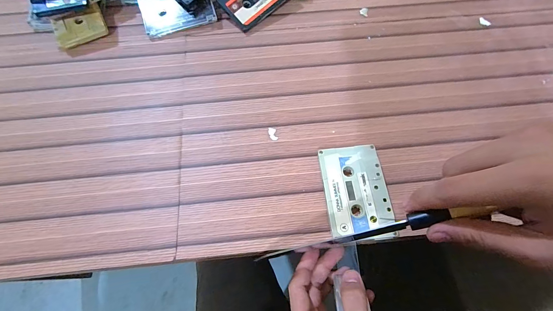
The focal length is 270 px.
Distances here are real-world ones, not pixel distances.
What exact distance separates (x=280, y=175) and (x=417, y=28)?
0.965ft

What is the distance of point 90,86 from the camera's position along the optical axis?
361 millimetres

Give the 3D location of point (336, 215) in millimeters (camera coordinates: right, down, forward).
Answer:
(60, 60, 277)

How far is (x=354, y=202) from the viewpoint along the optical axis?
281 millimetres

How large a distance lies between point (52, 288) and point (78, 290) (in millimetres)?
118

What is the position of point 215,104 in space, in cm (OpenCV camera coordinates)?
(-7.8, -6.4, 34.6)

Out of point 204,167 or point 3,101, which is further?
point 3,101

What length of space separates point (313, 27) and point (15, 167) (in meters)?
0.410

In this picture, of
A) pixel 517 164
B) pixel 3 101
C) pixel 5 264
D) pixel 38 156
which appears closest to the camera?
pixel 517 164

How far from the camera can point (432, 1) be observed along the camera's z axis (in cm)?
41.0

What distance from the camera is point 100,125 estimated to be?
33.5 centimetres

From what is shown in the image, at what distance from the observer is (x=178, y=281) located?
941 mm

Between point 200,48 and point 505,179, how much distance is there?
0.365 meters

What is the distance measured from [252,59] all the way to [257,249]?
0.246 meters

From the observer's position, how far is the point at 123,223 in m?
0.286

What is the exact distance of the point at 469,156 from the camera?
0.619 ft

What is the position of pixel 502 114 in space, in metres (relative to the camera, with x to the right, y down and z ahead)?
(0.276, -0.050, 0.335)

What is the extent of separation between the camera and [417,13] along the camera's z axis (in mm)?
401

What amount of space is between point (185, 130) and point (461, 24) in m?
0.413

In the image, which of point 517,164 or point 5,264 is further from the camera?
point 5,264

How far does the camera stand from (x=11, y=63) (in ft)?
1.225

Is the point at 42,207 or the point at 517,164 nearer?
the point at 517,164

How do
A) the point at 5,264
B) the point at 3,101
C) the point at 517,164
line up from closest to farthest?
the point at 517,164
the point at 5,264
the point at 3,101
